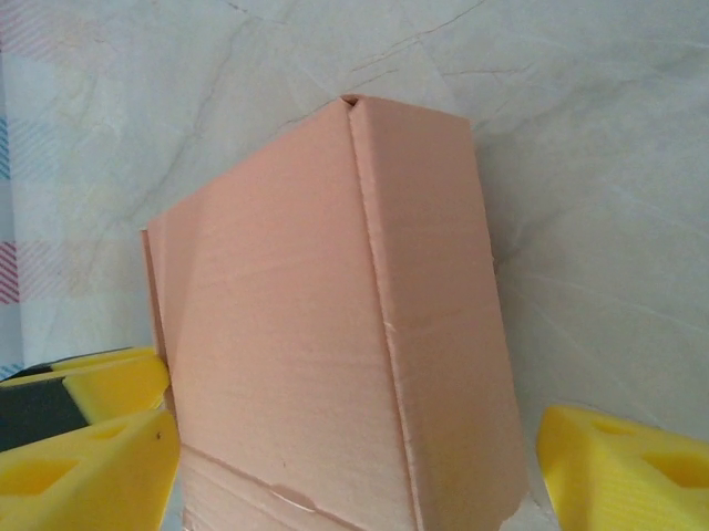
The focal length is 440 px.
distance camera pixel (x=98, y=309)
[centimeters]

Maybe 36.8 centimeters.

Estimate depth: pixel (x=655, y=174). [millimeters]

It's 103 millimeters away.

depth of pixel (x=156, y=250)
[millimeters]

Around 191 millimeters.

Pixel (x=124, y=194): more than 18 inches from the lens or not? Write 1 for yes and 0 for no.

0

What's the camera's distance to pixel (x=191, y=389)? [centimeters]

17.3 centimeters from the camera.

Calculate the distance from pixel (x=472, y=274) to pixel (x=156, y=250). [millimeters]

~145 millimeters

